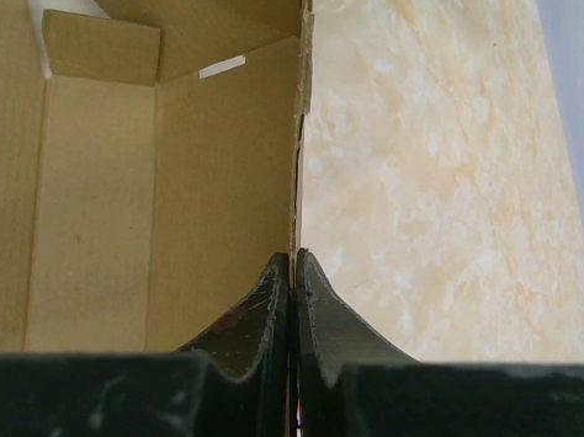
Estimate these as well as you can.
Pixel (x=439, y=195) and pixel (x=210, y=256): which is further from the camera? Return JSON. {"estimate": "pixel (x=439, y=195)"}
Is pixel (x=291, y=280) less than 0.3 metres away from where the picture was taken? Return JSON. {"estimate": true}
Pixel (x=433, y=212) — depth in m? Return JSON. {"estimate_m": 0.392}
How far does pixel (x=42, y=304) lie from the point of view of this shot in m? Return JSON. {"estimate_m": 0.200}
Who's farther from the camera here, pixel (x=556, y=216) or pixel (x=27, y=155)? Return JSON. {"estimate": "pixel (x=556, y=216)"}
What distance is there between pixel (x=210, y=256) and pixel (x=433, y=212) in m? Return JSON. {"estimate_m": 0.247}
